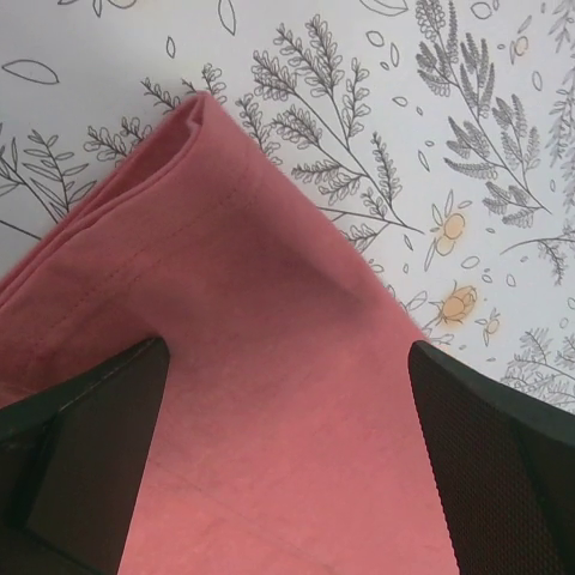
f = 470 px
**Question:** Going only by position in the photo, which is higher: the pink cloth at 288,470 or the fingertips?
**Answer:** The fingertips

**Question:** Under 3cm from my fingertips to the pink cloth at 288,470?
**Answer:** Nope

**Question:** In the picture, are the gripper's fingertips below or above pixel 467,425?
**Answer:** Above

